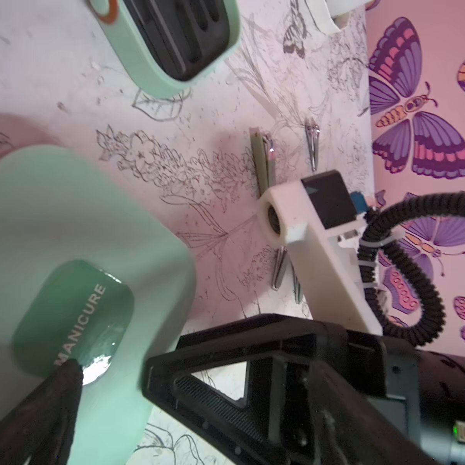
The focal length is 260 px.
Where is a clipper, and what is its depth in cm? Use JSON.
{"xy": [262, 161], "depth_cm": 22.8}
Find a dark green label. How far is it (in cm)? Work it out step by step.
Position in the image: (76, 314)
Endpoints: (32, 303), (116, 349)
Size in pixels = √((116 − 32)² + (349 − 303)²) = 96 px
Real size ≈ 3.9 cm
Distance = focal length × real size / size in pixels = 260 × 3.9 / 96 = 10.6 cm
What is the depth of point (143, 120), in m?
0.150
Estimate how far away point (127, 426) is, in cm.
12.0
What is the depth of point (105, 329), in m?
0.111
